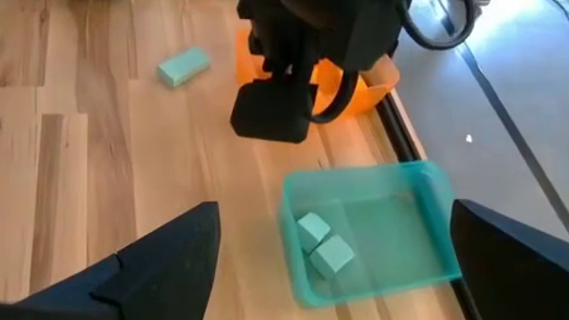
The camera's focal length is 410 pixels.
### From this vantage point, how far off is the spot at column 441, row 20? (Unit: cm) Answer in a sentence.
Relative to the camera, the spot at column 441, row 20 sits at a depth of 230.7 centimeters.

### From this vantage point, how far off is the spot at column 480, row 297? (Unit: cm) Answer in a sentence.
Relative to the camera, the spot at column 480, row 297 sits at a depth of 9.2 centimeters.

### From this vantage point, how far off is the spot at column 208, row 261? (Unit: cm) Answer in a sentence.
Relative to the camera, the spot at column 208, row 261 sits at a depth of 9.8 centimeters.

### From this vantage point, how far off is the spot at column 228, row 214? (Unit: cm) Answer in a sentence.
Relative to the camera, the spot at column 228, row 214 sits at a depth of 44.2 centimeters.

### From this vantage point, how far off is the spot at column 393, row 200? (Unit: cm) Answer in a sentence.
Relative to the camera, the spot at column 393, row 200 sits at a depth of 49.7 centimeters.

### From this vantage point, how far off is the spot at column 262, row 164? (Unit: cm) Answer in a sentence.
Relative to the camera, the spot at column 262, row 164 sits at a depth of 48.4 centimeters.

